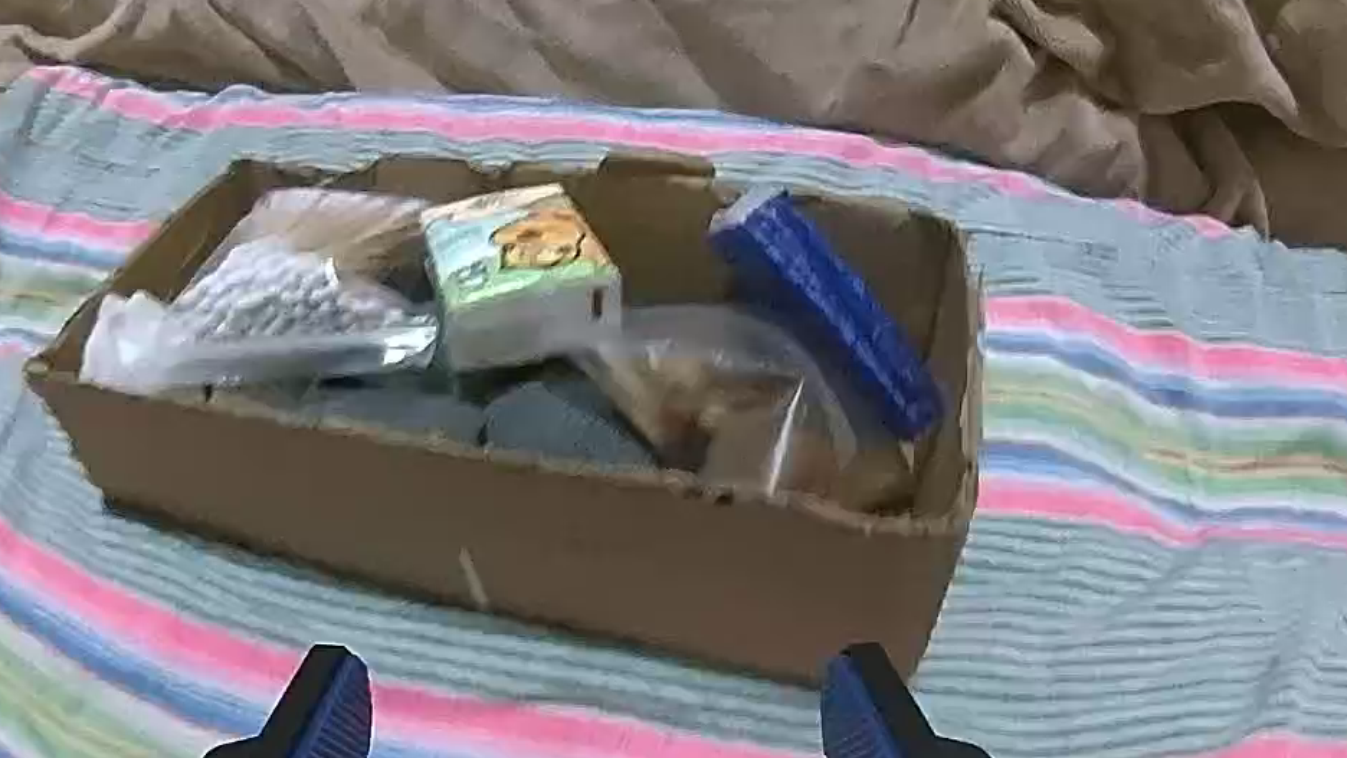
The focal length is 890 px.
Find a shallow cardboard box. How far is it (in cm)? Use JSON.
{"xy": [523, 532], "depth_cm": 19.5}
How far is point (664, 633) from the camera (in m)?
0.210
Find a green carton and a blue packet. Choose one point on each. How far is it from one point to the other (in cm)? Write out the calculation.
Green carton: at (515, 268), depth ≈ 22.4 cm
Blue packet: at (831, 311), depth ≈ 21.1 cm
Difference in the image plane ≈ 7.9 cm
Depth difference = 22.4 - 21.1 = 1.3 cm
Straight-line distance = sqrt(difference in the image plane^2 + depth difference^2) = sqrt(7.9^2 + 1.3^2) = 8.0 cm
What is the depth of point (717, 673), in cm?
21.6
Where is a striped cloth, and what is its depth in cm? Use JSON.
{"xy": [1255, 576], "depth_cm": 22.0}
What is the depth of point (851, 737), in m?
0.105
